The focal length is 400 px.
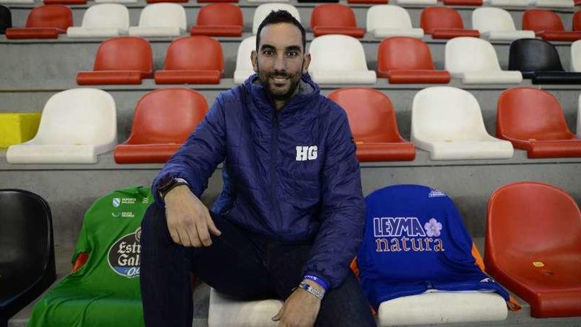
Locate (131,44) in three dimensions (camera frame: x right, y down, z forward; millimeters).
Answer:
(-892, -664, 2252)

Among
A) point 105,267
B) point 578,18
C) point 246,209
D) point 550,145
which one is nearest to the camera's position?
point 246,209

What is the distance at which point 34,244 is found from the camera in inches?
45.6

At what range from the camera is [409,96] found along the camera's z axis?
1.94 meters

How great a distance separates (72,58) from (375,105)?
6.20ft

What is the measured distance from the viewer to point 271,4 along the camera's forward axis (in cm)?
282

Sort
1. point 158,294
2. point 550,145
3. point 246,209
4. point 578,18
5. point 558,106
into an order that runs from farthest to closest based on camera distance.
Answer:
point 578,18
point 558,106
point 550,145
point 246,209
point 158,294

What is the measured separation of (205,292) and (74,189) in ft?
2.31

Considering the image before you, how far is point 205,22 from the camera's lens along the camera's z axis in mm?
2975

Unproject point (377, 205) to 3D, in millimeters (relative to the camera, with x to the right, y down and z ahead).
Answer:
(247, 120, 1147)

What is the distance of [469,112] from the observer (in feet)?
5.71

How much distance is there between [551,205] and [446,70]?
1.18 metres

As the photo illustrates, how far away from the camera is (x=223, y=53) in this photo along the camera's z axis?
254cm

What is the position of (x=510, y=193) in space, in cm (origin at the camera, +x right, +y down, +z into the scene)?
(66, 9, 121)

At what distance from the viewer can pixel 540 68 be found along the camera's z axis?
231 cm

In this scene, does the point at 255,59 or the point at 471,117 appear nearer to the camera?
the point at 255,59

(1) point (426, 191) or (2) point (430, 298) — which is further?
(1) point (426, 191)

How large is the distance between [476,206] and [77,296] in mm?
1382

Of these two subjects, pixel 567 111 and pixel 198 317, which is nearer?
pixel 198 317

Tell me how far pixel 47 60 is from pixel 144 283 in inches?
88.4

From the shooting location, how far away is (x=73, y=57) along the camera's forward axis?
8.05 feet

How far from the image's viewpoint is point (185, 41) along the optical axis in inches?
88.8

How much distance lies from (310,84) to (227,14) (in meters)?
2.25
